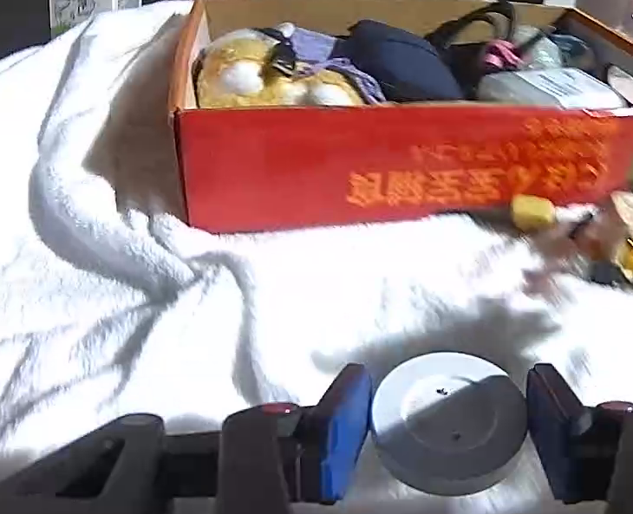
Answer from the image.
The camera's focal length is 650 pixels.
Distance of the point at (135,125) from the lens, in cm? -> Approximately 38.4 cm
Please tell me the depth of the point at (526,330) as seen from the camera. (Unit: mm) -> Approximately 260 mm
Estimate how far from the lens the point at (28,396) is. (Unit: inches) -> Approximately 8.5 in
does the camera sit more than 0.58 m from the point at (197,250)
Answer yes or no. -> No
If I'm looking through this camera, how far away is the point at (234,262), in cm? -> Approximately 26.3 cm
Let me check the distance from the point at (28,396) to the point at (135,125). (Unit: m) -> Approximately 0.212 m
